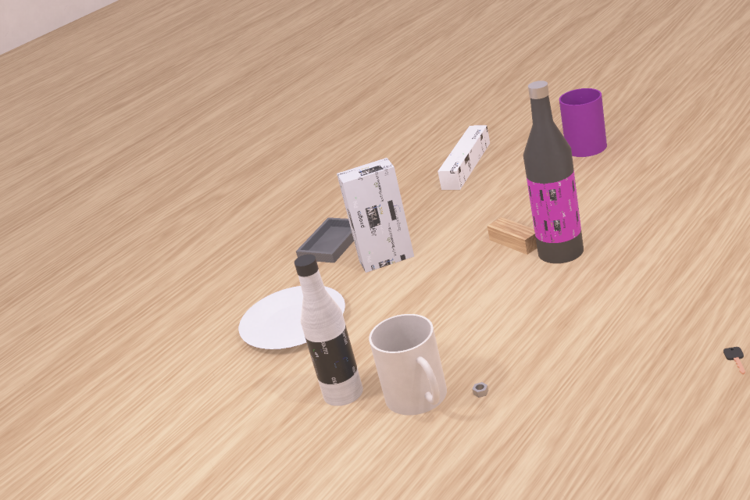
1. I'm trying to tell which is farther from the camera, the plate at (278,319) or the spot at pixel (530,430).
the plate at (278,319)
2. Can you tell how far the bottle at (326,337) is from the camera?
1.37 m
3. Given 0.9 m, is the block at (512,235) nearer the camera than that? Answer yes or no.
no
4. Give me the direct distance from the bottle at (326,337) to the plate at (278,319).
0.30 m
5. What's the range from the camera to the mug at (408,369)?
1.33 m
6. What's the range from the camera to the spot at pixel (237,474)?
1.35 m
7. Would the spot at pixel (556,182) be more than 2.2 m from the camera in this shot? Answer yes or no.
no
